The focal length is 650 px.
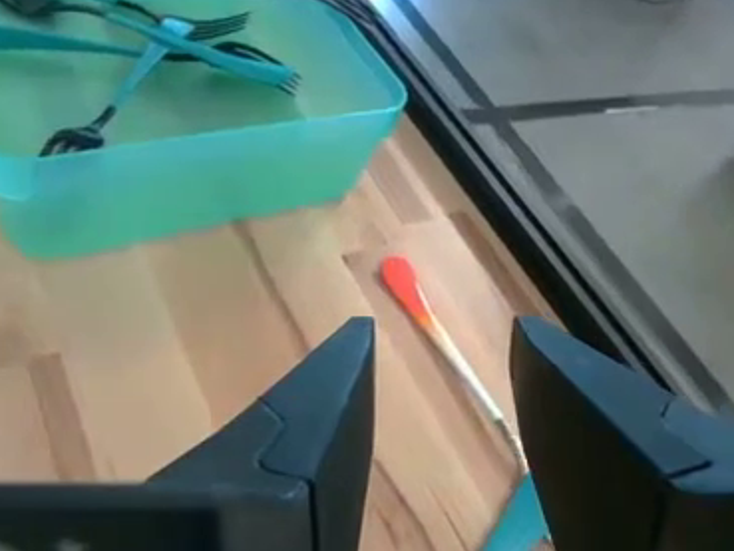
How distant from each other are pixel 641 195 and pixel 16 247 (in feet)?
6.420

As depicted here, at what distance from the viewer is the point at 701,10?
9.987 feet

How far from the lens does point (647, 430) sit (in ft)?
0.223

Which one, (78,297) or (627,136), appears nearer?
(78,297)

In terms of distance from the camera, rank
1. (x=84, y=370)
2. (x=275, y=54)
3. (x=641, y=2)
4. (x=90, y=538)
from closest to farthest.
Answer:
1. (x=90, y=538)
2. (x=84, y=370)
3. (x=275, y=54)
4. (x=641, y=2)

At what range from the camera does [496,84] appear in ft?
6.941

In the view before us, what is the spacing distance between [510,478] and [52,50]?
0.320 metres

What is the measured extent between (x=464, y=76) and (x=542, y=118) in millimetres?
288

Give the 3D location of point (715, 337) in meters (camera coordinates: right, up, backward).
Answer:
(0.901, -0.159, -1.644)

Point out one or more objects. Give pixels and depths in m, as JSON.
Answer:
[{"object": "teal handle", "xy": [510, 534], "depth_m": 0.258}, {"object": "red-handled fork", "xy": [430, 329], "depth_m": 0.311}]

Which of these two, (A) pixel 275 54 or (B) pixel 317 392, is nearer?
(B) pixel 317 392

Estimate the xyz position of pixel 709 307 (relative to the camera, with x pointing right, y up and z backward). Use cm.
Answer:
(92.3, -8.6, -171.1)

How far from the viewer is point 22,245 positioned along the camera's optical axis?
272mm

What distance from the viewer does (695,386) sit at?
5.003ft

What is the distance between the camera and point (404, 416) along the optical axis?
281 millimetres

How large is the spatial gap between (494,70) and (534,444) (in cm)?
223.1

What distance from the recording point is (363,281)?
320 mm

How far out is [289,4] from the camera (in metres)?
0.370
